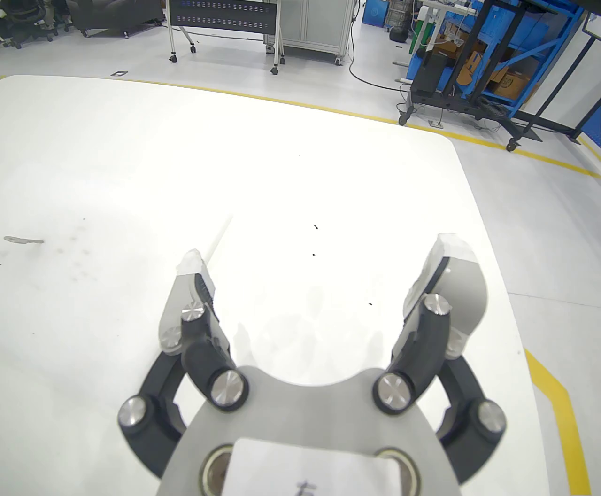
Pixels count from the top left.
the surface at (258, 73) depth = 2.17 m.
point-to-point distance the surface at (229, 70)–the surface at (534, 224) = 2.74 m.
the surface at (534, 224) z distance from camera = 1.27 m.
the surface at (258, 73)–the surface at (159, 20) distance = 2.25 m.
